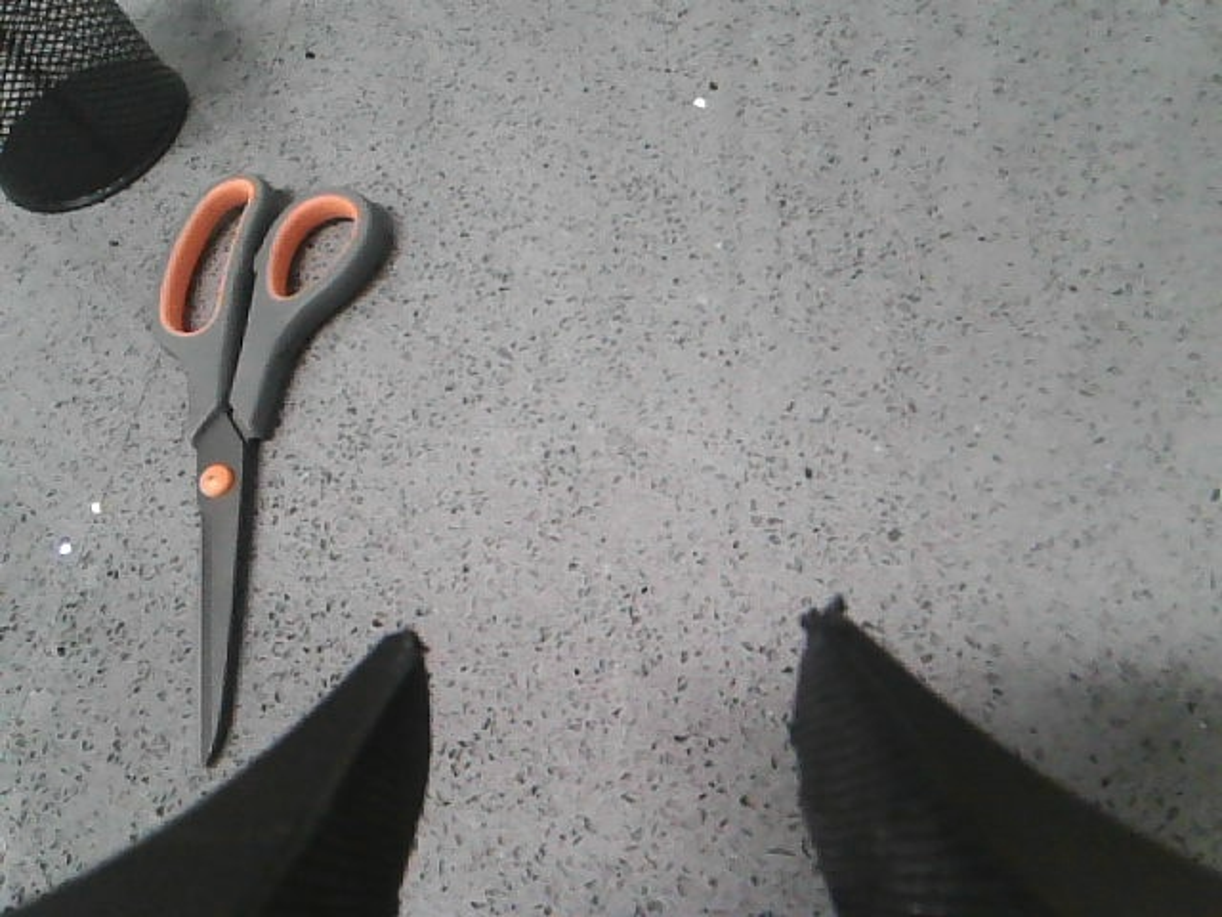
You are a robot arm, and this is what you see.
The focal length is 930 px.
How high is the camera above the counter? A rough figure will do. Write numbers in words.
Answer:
two hundred twenty-eight millimetres
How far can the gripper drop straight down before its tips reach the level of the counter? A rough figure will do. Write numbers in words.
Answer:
one hundred thirteen millimetres
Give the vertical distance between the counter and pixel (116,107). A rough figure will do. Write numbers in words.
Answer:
twenty-one millimetres
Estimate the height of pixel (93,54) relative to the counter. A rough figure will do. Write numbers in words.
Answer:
forty millimetres
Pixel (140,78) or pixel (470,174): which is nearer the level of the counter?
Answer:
pixel (470,174)
